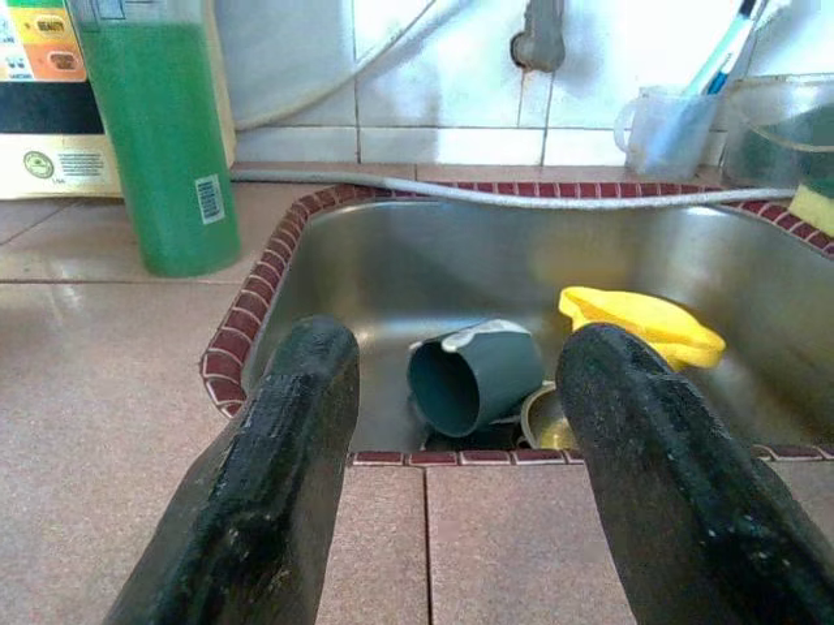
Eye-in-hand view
gripper opening for the dark teal cup	3.0 inches
object length the dark teal cup	4.4 inches
